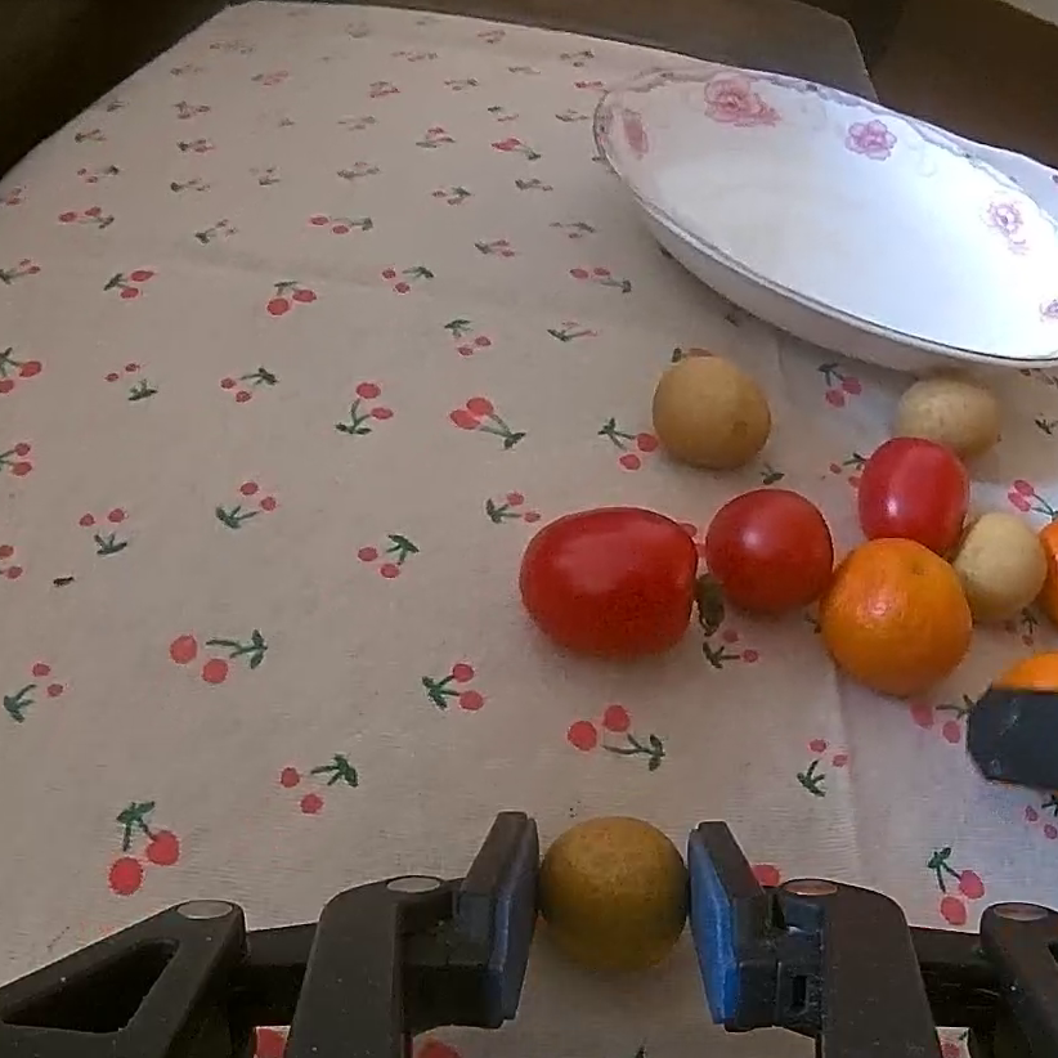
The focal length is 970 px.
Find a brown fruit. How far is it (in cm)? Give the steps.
Position in the image: (613, 893)
Endpoints: (613, 816), (613, 972)
Apparent span = 972 - 816 = 156 px
True span ≈ 2.5 cm
Distance from the camera = focal length · true span / apparent span = 970 · 2.5 / 156 = 15.5 cm
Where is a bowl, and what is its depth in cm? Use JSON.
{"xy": [848, 224], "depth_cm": 33.5}
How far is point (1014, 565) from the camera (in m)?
0.224
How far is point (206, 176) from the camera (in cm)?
27.2
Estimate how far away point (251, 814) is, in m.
0.165
